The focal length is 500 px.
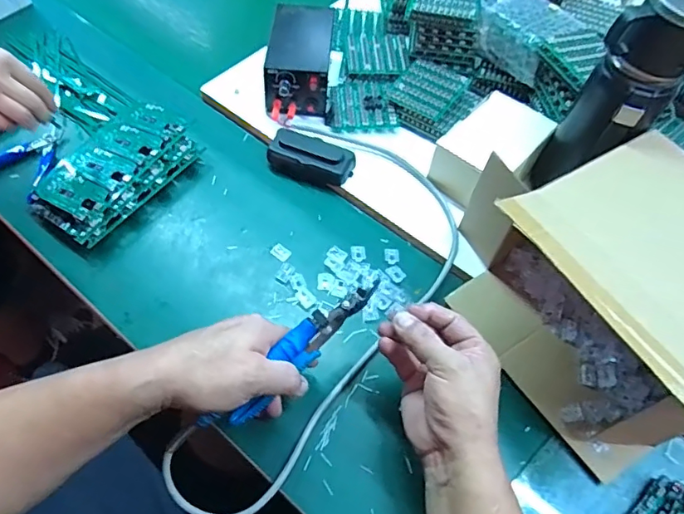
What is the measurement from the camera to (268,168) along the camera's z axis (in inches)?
25.43

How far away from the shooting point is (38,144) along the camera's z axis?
24.69 inches

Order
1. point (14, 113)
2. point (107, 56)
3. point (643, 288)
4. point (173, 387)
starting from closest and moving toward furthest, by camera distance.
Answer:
point (173, 387) < point (643, 288) < point (14, 113) < point (107, 56)

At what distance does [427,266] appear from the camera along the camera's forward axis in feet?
1.897

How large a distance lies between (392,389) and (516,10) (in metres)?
0.515

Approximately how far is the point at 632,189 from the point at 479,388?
0.816 feet

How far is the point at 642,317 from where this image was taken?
0.428 m

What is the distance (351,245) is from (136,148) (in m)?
0.291

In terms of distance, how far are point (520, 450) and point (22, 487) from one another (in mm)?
425

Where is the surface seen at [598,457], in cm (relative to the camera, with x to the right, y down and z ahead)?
(23.4, 18.4, 46.9)

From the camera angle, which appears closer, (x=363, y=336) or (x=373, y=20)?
(x=363, y=336)

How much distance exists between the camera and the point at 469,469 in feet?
1.233

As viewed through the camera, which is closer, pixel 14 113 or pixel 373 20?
pixel 14 113

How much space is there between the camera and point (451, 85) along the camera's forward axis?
68.5 cm

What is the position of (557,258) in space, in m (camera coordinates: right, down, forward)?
(0.167, 0.002, 0.408)

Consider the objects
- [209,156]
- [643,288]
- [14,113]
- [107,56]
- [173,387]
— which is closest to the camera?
[173,387]

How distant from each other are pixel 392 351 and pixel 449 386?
2.53 inches

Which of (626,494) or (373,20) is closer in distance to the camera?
(626,494)

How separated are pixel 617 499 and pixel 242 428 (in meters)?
0.347

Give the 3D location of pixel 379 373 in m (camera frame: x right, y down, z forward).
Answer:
(0.037, 0.118, 0.506)

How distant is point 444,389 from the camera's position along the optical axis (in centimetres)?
39.0

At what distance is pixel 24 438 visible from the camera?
34.2 centimetres

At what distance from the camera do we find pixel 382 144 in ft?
2.200
